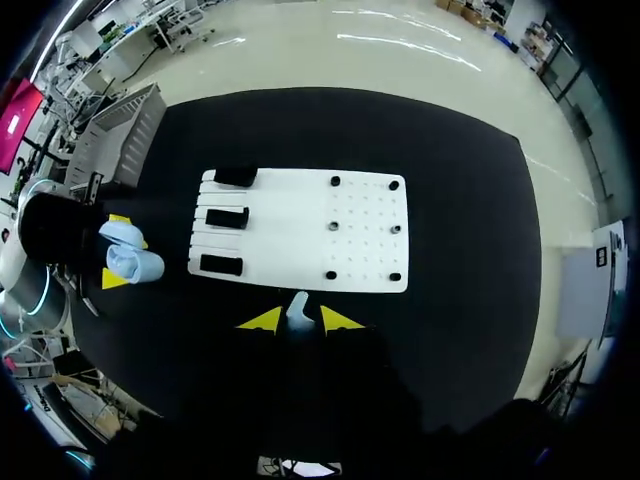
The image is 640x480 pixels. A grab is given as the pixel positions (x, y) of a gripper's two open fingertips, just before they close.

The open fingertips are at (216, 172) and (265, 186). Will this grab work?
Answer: Yes

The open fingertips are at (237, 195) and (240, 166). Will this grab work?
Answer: Yes

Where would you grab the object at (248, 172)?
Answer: [[240, 200], [262, 160]]

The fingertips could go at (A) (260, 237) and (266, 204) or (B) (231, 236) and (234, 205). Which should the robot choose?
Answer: B

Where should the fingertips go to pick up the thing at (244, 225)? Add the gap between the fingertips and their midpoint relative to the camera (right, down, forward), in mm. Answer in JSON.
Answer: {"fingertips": [[229, 236], [234, 205]], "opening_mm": 42, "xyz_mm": [-99, -16, 265]}

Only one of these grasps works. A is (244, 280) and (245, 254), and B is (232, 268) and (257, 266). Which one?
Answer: A

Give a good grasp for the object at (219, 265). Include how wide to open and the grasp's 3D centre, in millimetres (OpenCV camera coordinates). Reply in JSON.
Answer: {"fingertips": [[225, 282], [229, 249]], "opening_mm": 43, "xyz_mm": [-103, 42, 257]}

